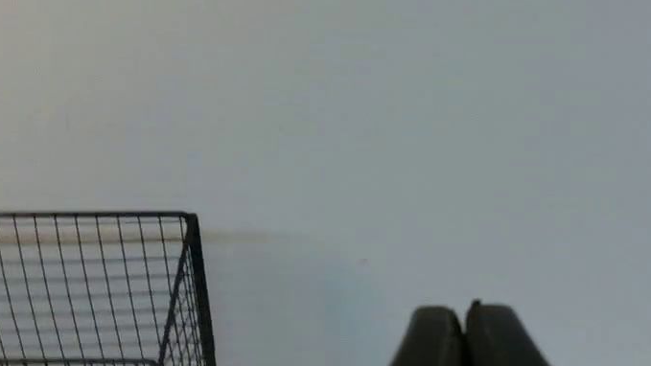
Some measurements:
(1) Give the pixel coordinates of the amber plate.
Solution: I can't spot any amber plate.
(2) Camera-to-rack at (193, 320) range? (Unit: cm)
Solution: approx. 59.7 cm
